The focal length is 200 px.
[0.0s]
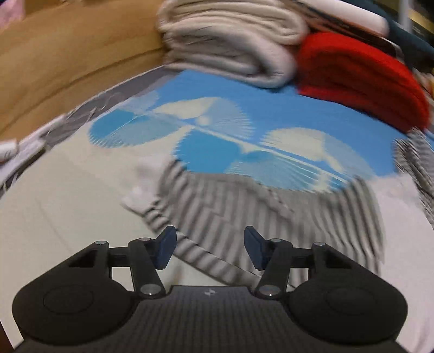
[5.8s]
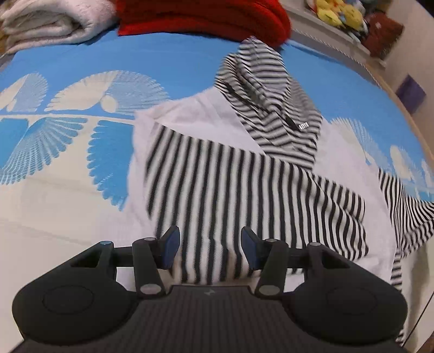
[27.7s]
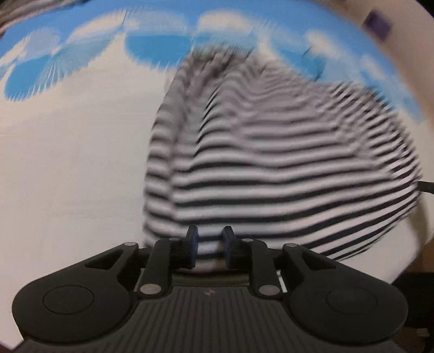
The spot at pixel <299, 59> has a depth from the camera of 358 mm.
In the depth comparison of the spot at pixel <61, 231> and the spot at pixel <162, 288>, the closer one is the spot at pixel <162, 288>.
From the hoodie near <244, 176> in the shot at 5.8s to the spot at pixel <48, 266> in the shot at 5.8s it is 301 mm.
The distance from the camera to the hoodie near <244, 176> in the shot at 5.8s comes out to 281 mm.
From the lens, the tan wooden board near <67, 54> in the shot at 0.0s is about 477 mm away.
